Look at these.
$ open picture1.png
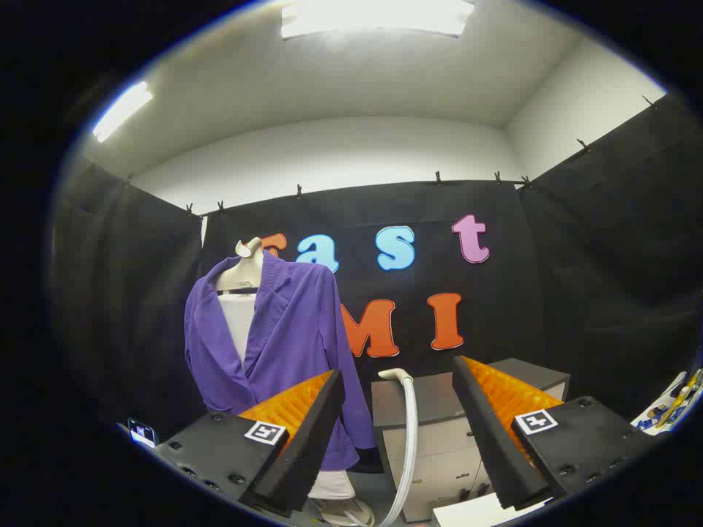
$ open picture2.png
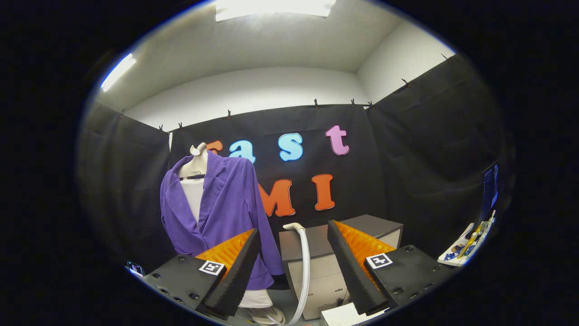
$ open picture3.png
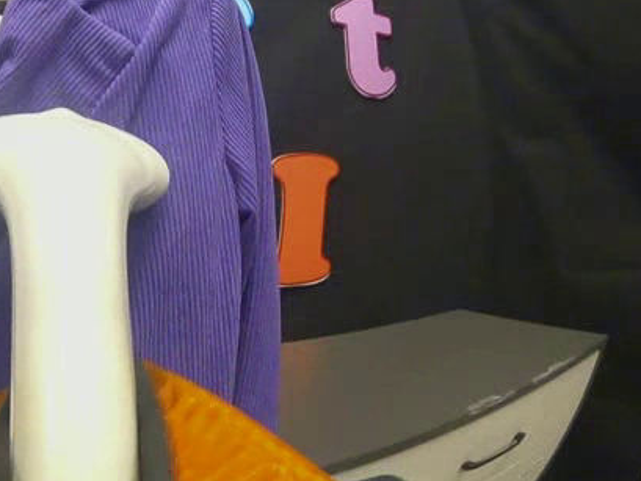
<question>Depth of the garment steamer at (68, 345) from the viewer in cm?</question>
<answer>11.5</answer>
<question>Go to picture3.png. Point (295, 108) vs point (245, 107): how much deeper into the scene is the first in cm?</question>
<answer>68.3</answer>
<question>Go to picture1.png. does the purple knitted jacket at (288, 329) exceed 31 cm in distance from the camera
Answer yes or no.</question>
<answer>Yes.</answer>
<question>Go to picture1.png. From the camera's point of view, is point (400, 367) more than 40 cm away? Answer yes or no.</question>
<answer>Yes.</answer>
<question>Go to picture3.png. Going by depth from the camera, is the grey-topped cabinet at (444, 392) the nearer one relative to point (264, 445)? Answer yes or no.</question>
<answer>No.</answer>
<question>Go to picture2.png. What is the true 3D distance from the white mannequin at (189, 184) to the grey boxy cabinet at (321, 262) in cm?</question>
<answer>55.4</answer>
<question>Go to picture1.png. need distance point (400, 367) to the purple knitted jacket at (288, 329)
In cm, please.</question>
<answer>74.1</answer>
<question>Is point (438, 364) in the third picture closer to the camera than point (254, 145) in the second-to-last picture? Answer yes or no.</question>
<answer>Yes.</answer>
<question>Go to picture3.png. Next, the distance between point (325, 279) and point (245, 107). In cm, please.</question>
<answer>79.4</answer>
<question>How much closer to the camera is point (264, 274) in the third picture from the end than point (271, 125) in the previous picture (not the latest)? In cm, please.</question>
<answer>59.8</answer>
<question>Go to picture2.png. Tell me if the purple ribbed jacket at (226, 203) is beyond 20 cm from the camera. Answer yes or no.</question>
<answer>Yes.</answer>
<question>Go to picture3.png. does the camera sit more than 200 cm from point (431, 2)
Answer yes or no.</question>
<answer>No.</answer>
